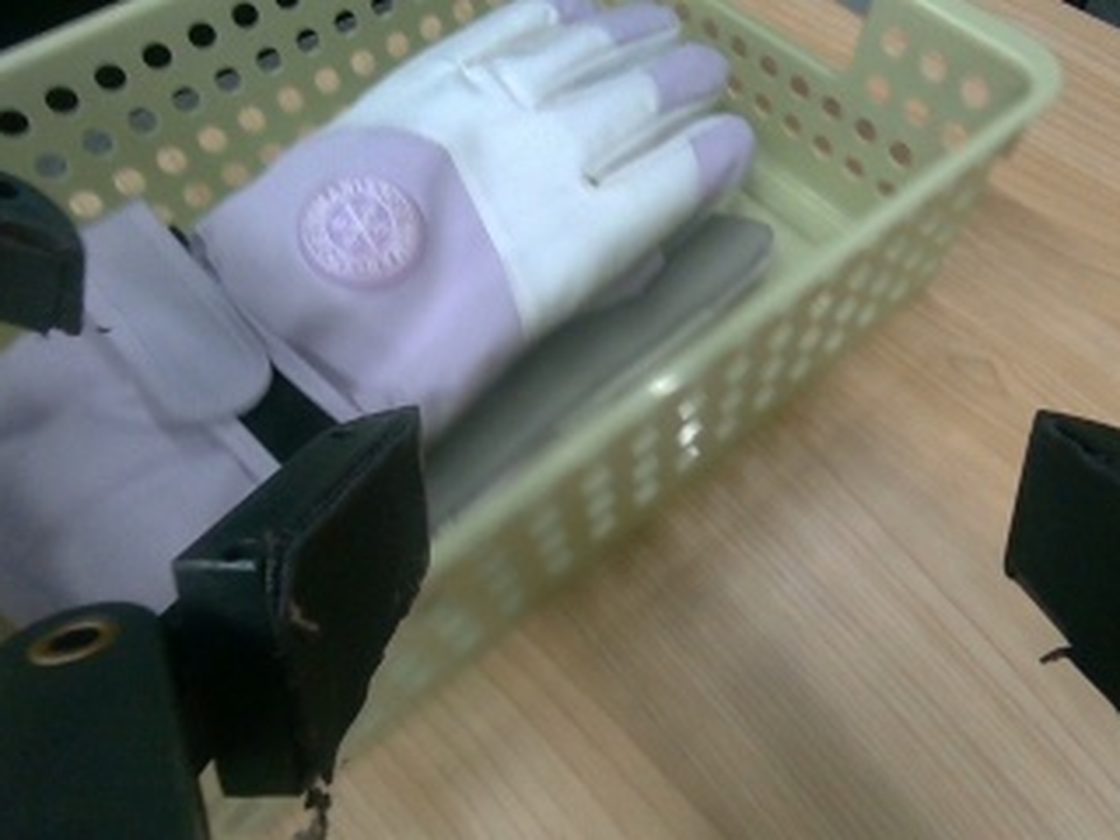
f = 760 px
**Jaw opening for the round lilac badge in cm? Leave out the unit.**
2.8

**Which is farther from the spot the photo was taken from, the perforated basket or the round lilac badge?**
perforated basket

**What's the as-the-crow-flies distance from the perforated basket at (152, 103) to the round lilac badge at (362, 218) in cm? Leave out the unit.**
11.2

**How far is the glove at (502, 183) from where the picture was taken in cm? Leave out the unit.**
20.4

